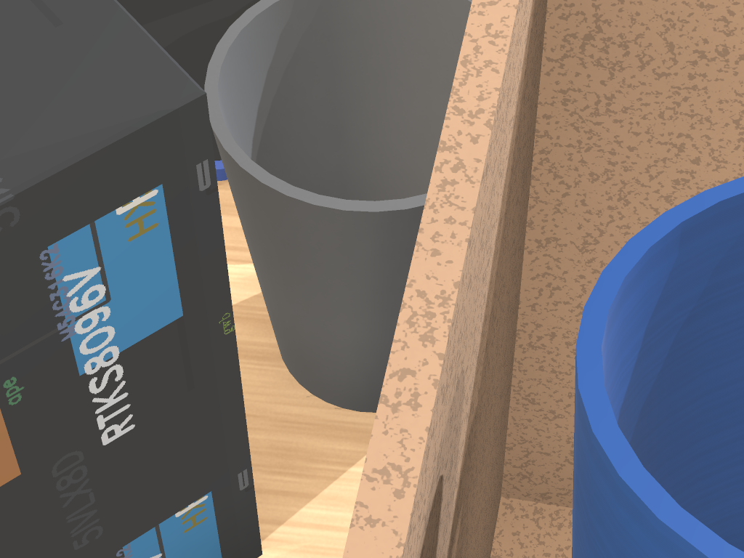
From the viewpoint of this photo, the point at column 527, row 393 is 0.397 metres away.
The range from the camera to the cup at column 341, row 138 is 0.450 metres.
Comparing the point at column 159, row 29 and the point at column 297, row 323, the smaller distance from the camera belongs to the point at column 297, row 323.
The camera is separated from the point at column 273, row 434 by 0.450 metres.
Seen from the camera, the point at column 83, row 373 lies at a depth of 0.331 metres.
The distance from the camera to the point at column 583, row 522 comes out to 0.209 metres.
